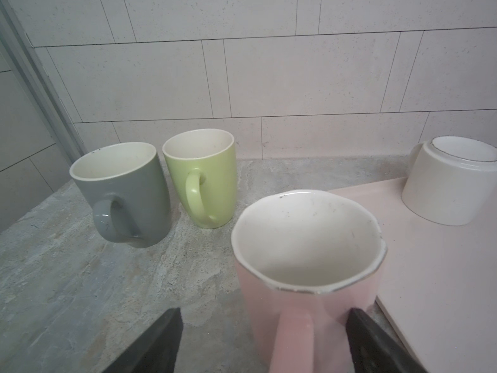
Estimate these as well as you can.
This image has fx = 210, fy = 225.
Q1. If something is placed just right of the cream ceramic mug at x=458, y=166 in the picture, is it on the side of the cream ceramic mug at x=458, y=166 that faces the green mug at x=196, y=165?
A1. no

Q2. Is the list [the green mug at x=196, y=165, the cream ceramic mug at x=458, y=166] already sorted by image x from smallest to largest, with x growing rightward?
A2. yes

